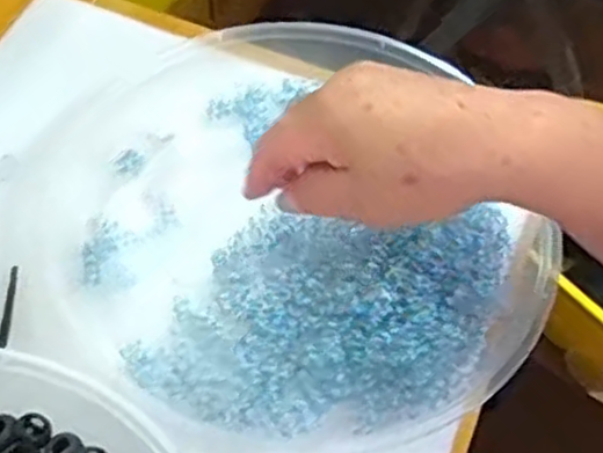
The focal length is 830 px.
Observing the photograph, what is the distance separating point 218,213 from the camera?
41.7 centimetres

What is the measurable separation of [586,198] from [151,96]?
9.75 inches

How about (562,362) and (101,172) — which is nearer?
(101,172)

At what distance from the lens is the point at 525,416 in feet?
2.528

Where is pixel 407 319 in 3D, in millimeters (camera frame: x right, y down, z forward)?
(48, 42, 381)

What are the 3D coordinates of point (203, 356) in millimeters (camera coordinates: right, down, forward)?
(-44, 59, 374)

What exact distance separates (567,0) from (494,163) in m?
0.834

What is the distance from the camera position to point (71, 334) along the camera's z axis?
1.231 ft

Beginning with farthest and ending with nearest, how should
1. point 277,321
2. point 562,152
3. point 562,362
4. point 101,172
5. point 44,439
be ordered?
point 562,362 → point 101,172 → point 277,321 → point 44,439 → point 562,152

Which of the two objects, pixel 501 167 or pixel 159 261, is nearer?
pixel 501 167

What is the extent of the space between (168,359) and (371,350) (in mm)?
91

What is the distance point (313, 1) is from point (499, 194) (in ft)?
3.397

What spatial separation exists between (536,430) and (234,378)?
1.575ft

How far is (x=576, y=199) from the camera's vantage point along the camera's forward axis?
31.7 centimetres

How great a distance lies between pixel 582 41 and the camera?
109.5 centimetres

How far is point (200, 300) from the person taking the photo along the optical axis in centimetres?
39.0

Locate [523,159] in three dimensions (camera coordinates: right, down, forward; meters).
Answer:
(0.082, -0.025, 0.309)

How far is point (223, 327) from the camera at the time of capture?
0.382 m

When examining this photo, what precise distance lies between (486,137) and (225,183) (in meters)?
0.164

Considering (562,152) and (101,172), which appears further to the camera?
(101,172)

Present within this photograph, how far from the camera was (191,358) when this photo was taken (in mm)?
373

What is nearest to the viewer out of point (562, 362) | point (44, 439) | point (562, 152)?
point (562, 152)

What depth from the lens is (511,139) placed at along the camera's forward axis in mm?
307
